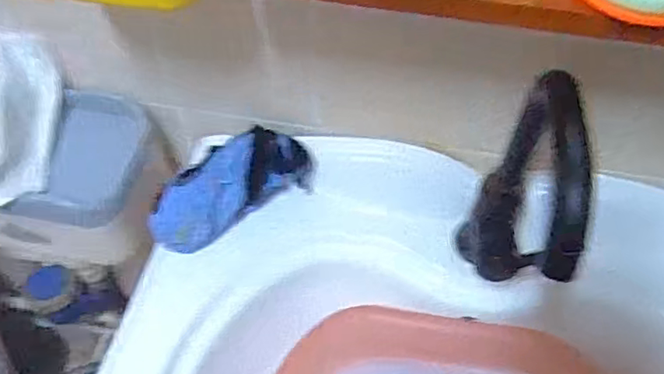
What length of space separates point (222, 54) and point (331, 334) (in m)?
0.29

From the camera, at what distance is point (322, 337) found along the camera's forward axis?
0.59 meters

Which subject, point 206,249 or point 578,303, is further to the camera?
point 206,249

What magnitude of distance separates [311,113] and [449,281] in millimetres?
222

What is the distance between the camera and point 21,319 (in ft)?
3.31

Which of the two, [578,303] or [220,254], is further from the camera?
[220,254]

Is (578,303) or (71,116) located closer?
(578,303)

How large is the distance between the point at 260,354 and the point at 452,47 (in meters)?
0.35

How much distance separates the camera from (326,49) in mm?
552

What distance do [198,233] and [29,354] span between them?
62.9 cm

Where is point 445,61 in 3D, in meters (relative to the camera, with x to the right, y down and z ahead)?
(0.112, -0.124, 0.573)

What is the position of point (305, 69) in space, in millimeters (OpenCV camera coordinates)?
(-24, -110, 551)

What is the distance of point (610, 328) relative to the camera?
0.53 metres

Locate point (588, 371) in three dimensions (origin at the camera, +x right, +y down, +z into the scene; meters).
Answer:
(0.242, 0.173, 0.538)

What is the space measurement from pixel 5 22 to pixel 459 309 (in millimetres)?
527

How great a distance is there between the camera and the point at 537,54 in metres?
0.57

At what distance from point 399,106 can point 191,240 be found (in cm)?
24.4

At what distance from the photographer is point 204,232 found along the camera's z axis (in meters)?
0.57

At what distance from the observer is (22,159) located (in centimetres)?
58.0

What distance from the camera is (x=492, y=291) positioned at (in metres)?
0.58

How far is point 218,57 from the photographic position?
552 mm
